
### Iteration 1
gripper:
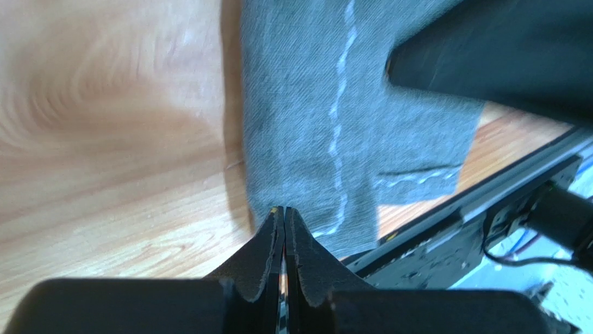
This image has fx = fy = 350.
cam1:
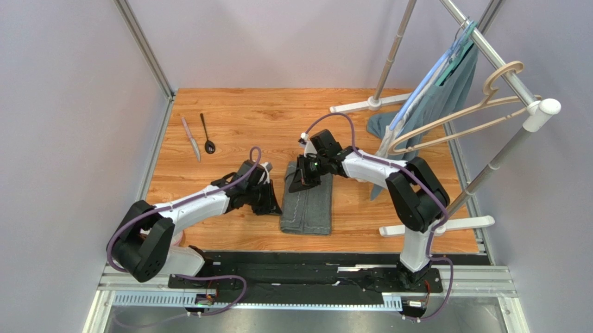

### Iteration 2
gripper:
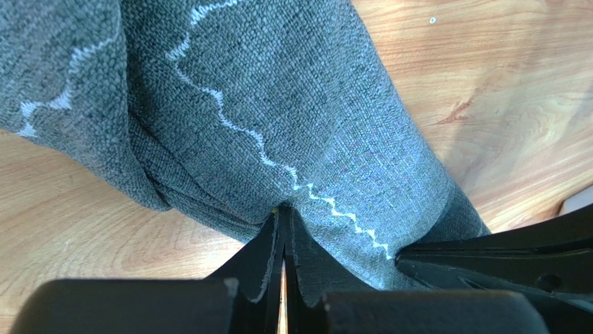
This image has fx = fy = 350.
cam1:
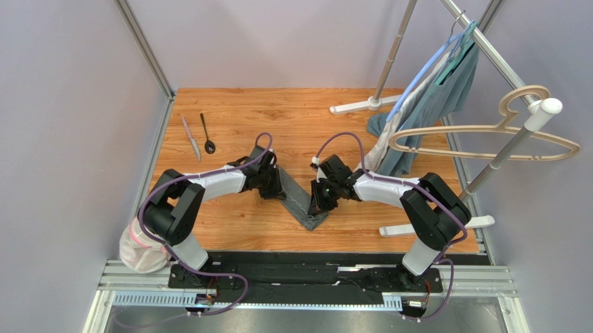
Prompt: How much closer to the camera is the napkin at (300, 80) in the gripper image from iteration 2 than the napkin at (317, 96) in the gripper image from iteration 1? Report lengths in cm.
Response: 5.7 centimeters

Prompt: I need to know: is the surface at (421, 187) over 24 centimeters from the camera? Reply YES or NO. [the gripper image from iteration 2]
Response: NO

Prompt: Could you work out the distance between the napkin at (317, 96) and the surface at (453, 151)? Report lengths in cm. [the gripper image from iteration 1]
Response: 14.3 centimeters

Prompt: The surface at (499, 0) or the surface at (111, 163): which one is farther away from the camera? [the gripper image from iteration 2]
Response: The surface at (499, 0)

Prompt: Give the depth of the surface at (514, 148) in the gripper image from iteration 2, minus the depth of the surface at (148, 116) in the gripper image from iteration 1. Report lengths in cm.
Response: 10.6 centimeters

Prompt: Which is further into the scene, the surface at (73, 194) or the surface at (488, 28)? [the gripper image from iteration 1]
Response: The surface at (73, 194)

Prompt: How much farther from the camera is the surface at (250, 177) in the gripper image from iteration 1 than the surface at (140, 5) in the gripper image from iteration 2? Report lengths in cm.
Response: 8.4 centimeters

